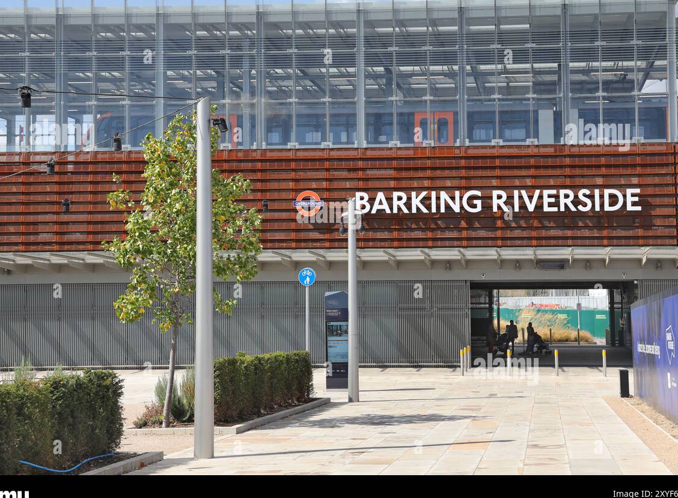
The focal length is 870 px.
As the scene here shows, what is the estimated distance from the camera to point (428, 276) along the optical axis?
36.4 metres

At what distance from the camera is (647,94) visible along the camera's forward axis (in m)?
36.4

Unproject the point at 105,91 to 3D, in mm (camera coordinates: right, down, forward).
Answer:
(-10355, -7010, 38384)

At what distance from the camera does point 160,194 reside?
17544 millimetres

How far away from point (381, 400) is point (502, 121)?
17503 millimetres

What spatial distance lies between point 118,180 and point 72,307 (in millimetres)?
20216

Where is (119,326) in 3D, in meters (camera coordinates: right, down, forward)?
(-9.34, 3.30, 36.89)

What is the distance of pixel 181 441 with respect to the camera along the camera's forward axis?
15.4 metres

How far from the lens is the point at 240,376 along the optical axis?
17.4m

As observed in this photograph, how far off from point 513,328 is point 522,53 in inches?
510

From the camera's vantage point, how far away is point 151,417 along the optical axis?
1722 centimetres

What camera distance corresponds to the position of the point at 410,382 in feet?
97.4

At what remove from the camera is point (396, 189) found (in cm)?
3651

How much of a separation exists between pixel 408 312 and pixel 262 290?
246 inches

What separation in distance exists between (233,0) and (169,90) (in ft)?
15.8

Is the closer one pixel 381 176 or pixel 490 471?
pixel 490 471

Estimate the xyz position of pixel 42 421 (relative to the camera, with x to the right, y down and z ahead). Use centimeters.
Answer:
(-371, 216, 1085)

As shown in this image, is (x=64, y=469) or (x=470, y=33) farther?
(x=470, y=33)

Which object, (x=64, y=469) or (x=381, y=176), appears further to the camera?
(x=381, y=176)

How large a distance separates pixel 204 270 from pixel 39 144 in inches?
1060

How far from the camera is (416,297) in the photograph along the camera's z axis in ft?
119
